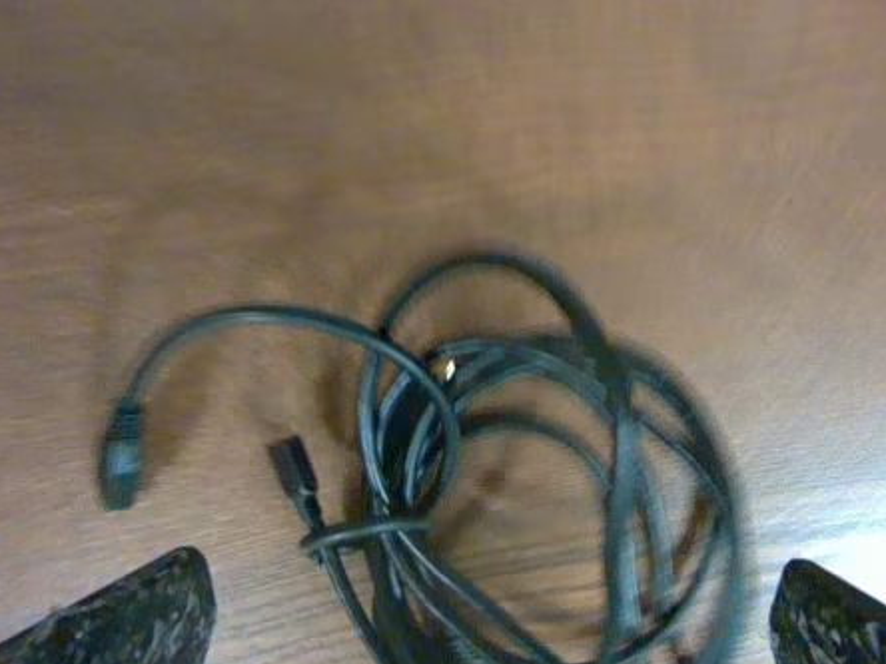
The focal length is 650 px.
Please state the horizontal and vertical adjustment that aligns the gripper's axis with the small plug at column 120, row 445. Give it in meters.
0.126 m to the left, then 0.046 m down.
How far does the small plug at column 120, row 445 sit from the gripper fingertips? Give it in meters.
0.172 m.
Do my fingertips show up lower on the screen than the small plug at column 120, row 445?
Yes.
